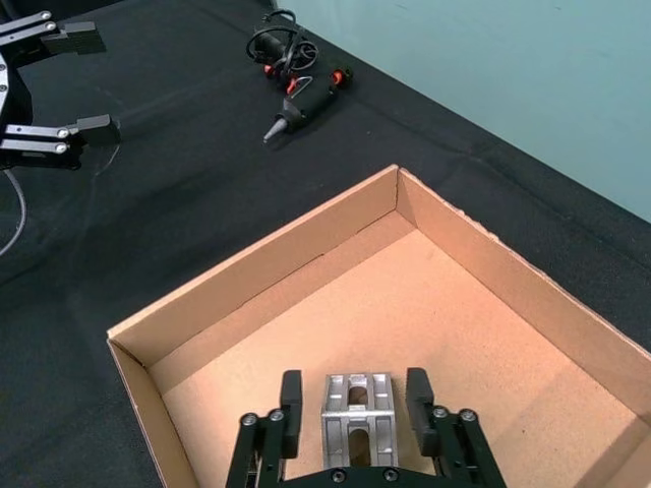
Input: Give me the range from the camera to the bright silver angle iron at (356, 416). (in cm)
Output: 18.2 centimeters
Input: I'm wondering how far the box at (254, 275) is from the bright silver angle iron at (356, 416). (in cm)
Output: 10.5 centimeters
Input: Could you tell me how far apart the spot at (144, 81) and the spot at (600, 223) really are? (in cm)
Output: 45.7 centimeters
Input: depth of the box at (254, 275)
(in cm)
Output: 24.6 centimeters
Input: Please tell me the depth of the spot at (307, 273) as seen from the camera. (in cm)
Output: 26.7 centimeters
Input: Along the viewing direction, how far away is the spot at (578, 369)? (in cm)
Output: 21.5 centimeters
